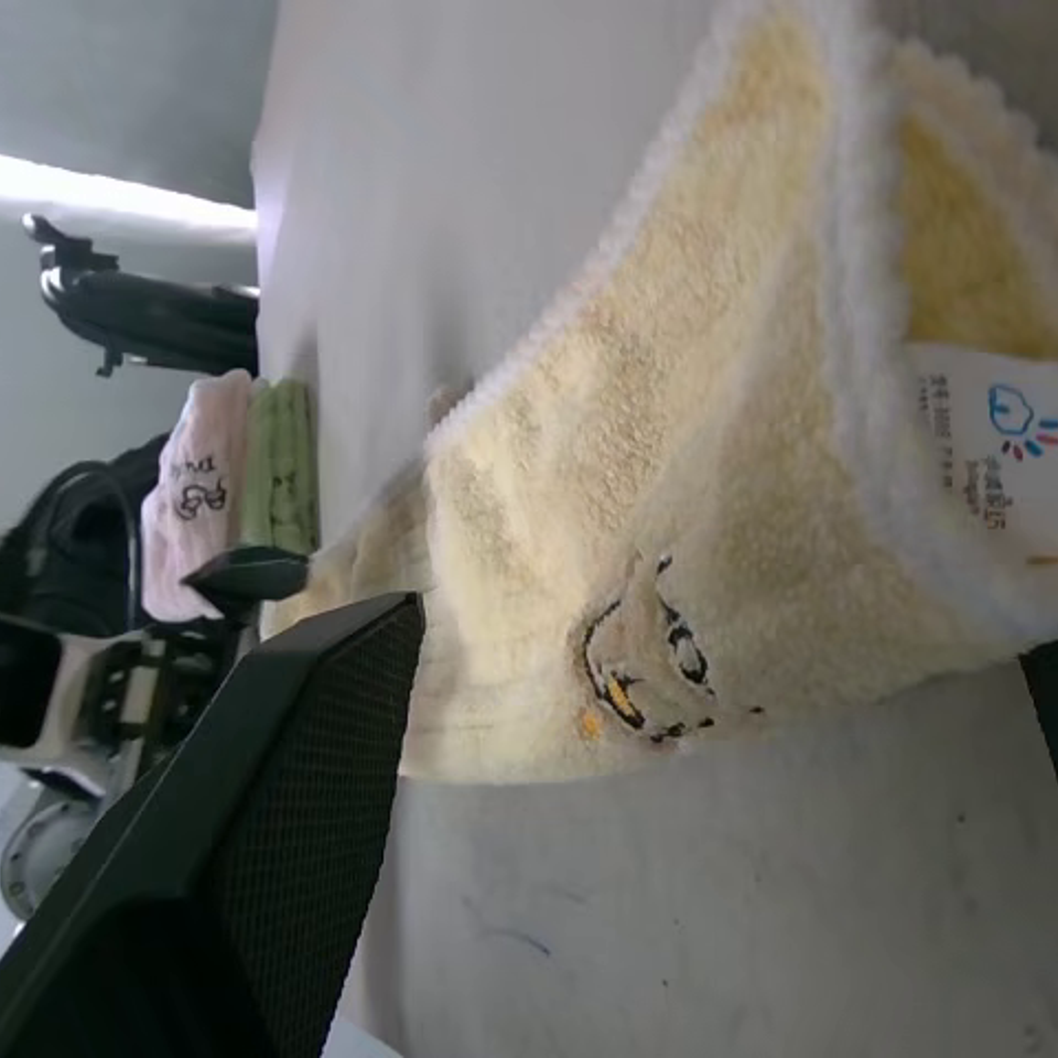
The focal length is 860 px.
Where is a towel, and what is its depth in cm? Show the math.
Location: (190, 508)
Opposite edges: (152, 491), (238, 499)
Size in the image = √((238 - 152)² + (499 - 491)²) = 86 px
Real size ≈ 5.3 cm
Depth = focal length · real size / size in the image = 860 · 5.3 / 86 = 53.0 cm
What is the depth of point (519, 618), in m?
0.191
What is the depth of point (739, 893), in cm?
15.2
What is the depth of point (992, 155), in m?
0.088
